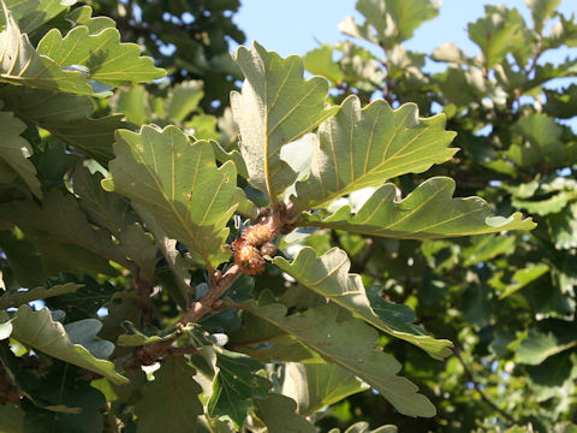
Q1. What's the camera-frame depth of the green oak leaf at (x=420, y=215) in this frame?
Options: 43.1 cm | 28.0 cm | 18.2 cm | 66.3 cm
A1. 66.3 cm

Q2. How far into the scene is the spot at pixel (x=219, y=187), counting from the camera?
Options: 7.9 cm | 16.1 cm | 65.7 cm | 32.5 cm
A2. 65.7 cm

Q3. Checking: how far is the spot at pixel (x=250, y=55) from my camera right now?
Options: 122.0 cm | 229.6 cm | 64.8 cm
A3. 64.8 cm

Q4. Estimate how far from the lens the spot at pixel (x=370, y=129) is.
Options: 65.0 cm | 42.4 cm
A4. 65.0 cm

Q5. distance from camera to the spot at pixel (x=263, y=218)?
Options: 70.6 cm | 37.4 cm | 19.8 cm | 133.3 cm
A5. 70.6 cm

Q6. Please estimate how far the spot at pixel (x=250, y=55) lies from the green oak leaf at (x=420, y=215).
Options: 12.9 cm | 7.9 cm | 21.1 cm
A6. 12.9 cm

